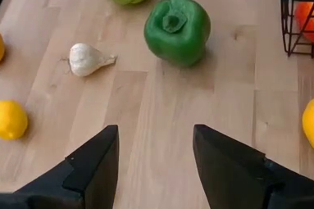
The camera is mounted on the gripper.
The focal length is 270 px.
Q1. Could you work out the full three-part move from my fingertips to the glossy green pepper at (176, 29)? Report lengths in mm.
A1. In gripper coordinates, the offset from the fingertips to the glossy green pepper at (176, 29) is 42mm to the right, 22mm up and 216mm forward.

